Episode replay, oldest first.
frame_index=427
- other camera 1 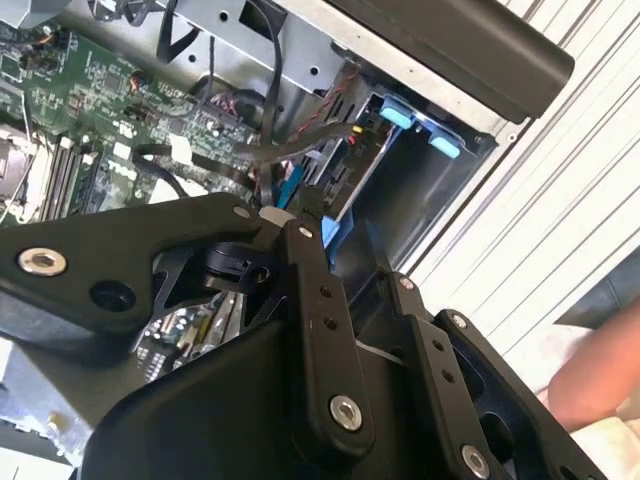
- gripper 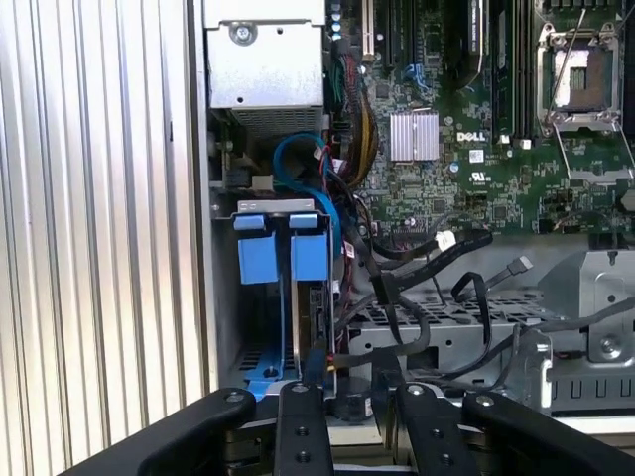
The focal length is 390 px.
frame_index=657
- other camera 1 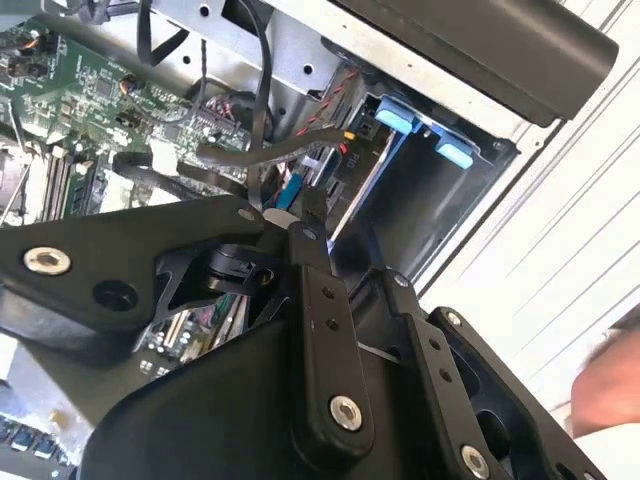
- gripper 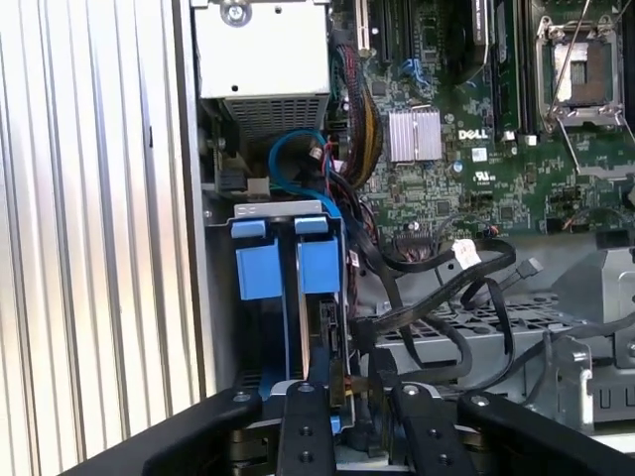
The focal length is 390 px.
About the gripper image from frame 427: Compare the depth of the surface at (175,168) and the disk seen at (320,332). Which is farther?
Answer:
surface at (175,168)
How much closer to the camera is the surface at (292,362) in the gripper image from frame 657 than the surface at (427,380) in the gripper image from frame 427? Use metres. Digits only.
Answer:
0.043
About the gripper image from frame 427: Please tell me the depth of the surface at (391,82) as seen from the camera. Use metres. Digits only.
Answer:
0.354
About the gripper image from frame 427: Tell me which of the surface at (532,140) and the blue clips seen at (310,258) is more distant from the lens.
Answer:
surface at (532,140)
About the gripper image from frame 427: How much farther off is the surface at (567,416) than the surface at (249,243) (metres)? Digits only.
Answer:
0.064
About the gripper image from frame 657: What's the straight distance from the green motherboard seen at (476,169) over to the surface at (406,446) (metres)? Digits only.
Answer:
0.304
